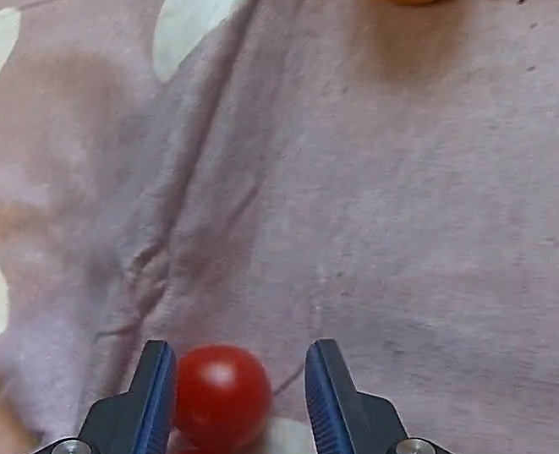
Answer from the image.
Input: distance camera the spot at <494, 369>
Tell me briefly.
Output: The spot at <494, 369> sits about 0.117 m away.
Input: Which is closer: the spot at <12, 46>, the spot at <167, 231>? Tell me briefly.
Output: That's the spot at <167, 231>.
Input: Please report the distance between the lens and the spot at <420, 56>. Tell me briefly.
Output: That's 0.152 m.
Input: What's the spatial distance between the spot at <494, 369> and the spot at <12, 46>? Tell me briefly.
Output: 0.295 m or so.
Input: Estimate the distance between the camera and the spot at <78, 384>. Tell me briefly.
Output: Estimated at 0.143 m.
Input: Distance of the spot at <259, 391> from the lens? Tell me briefly.
Output: The spot at <259, 391> sits about 0.128 m away.
